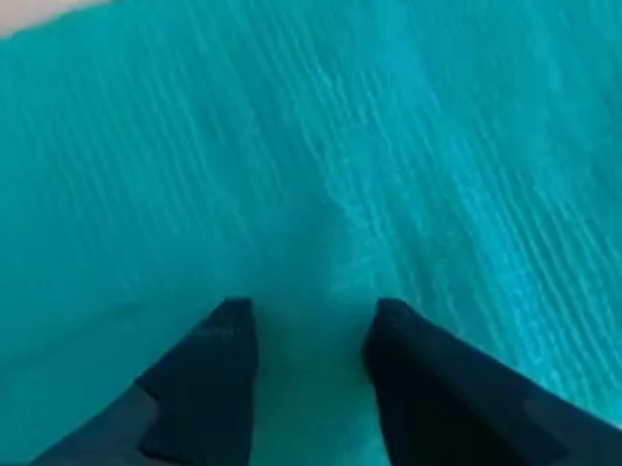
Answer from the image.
**Question:** Report the depth value at the spot at (302,233). Answer in millimeters. Roughly is fine. Use a full sentence.
**Answer:** The estimated depth of the spot at (302,233) from the camera is 113 millimetres.

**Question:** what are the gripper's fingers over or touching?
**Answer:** some ribbed, fabric-like material

**Question:** Which has the larger distance to the camera, the surface at (319,372) or the surface at (181,458)? Use a full sentence.
**Answer:** Depth comparison of the surface at (319,372) and the surface at (181,458): the farther is the surface at (319,372).

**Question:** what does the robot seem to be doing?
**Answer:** it seems to be reaching in to handle a piece of cloth or similar soft sheet.

**Question:** 160 millimetres — is the surface at (56,317) closer than that to the camera? Reply YES or NO.
**Answer:** YES.

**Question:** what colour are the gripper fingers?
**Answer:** black

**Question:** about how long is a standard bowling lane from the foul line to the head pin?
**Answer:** it's about 60 feet, or roughly 18 metres.

